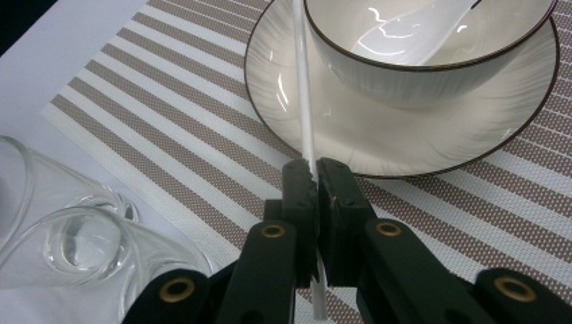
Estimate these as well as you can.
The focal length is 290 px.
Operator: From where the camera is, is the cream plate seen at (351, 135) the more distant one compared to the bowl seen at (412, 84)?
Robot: yes
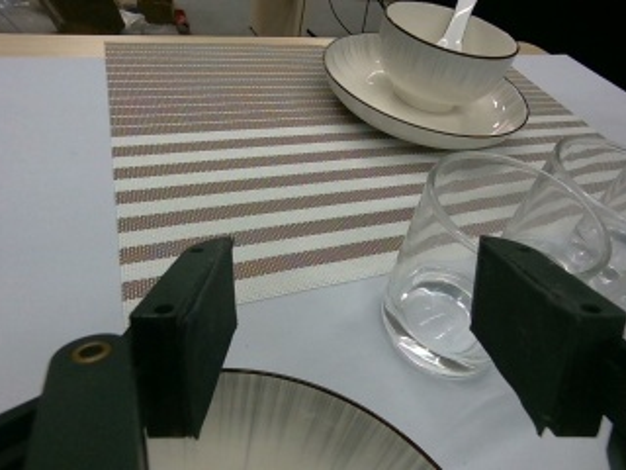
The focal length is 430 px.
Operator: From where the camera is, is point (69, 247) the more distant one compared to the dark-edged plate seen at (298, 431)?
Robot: yes
